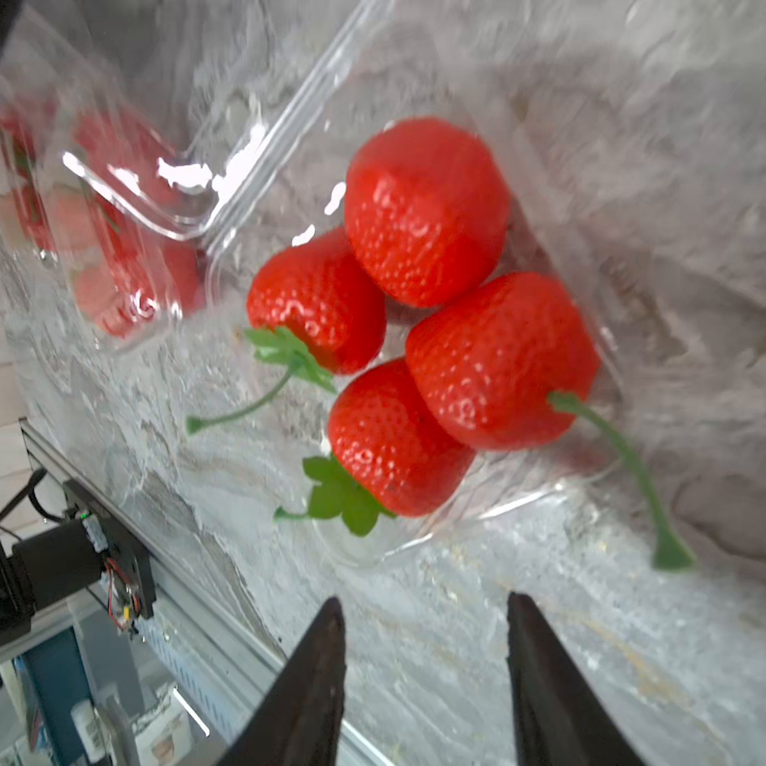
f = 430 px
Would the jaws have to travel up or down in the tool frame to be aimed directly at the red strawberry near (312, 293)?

Go up.

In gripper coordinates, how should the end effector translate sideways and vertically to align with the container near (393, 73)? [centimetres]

You'd move 1.2 cm to the left and 10.6 cm up.

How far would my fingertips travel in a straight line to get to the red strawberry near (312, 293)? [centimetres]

My estimate: 7.9 cm.

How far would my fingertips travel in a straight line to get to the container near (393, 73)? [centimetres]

My estimate: 13.9 cm.

